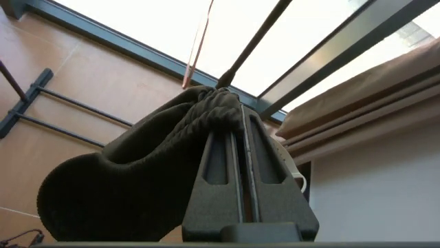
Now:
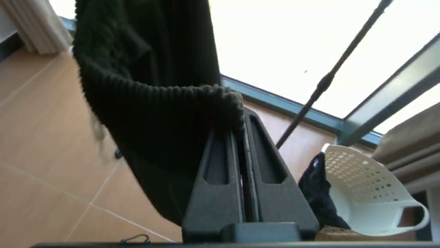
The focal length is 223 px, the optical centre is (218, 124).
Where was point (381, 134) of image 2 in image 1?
[287, 113]
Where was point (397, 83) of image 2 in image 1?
[300, 70]
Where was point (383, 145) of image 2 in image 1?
[285, 123]
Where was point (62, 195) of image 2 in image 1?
out of view
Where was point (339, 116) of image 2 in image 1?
[254, 94]
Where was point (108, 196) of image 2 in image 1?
out of view
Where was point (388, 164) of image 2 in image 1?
[288, 140]
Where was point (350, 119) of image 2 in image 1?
[263, 98]
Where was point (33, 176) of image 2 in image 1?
out of view
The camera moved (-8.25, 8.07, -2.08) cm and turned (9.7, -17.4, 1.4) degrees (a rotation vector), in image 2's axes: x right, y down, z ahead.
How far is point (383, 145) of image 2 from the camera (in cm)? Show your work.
In image 1: (285, 123)
Lens distortion: small
Corrected for the turn = (285, 123) rotated by (-9.7, 17.4, -1.4) degrees = (371, 161)
Disparity in y = 161 - 145 = 16 px
Pixels from centre = 161 - 124 = 37 px
Depth = (focal length × move down - pixels from centre × move ahead) / disparity = (223 × 8.07 - 37 × (-2.08)) / 16 = (1799.61 - (-76.96)) / 16 = 1876.57 / 16 = 117.3 cm
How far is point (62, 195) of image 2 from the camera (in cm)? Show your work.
In image 1: out of view, so can't triangulate
Depth by eye ≈ 108.2 cm
